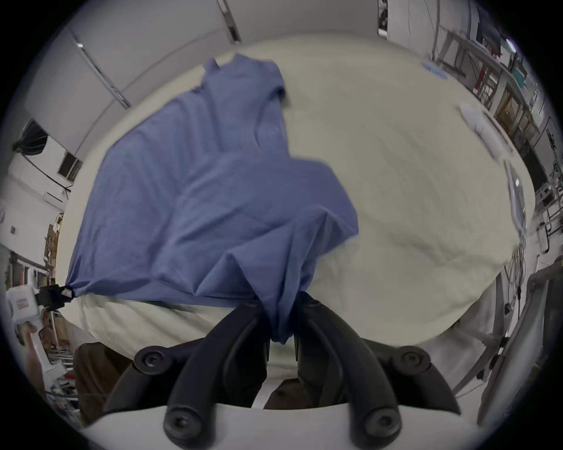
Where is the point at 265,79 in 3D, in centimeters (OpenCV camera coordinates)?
(-2.5, -22.8, 19.5)

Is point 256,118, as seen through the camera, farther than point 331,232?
Yes

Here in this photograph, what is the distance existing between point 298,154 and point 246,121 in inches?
3.08

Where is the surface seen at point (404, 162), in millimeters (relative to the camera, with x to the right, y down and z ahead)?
(131, -68, 138)

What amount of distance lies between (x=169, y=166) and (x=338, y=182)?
20.0 centimetres

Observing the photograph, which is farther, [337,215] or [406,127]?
[406,127]

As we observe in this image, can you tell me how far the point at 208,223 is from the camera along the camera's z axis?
135mm

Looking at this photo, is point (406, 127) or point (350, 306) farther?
point (406, 127)

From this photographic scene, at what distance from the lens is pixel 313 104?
18.2cm

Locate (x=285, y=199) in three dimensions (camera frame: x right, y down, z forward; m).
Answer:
(0.003, -0.020, 0.132)

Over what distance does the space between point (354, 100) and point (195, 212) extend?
245 millimetres

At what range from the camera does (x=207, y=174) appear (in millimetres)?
156

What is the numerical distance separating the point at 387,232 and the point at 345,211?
42mm

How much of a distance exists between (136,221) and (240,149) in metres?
0.162

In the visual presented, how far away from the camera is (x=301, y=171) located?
14.2 cm

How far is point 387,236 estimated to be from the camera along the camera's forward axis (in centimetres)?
12.3

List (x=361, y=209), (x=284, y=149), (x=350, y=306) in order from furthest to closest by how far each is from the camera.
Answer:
1. (x=284, y=149)
2. (x=361, y=209)
3. (x=350, y=306)

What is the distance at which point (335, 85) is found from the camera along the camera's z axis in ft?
0.630

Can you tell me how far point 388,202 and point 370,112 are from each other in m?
0.133

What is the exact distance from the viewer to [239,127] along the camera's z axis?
167mm

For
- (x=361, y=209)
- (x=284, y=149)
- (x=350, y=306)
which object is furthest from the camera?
(x=284, y=149)

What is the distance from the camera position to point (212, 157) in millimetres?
162

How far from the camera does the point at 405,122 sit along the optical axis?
153 millimetres
